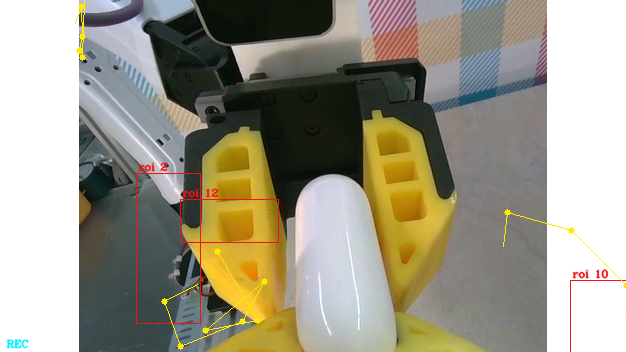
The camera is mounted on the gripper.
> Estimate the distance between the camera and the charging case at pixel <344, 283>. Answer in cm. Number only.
6.9
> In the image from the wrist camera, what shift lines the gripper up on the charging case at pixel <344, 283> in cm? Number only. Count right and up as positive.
[-0.1, +2.8]
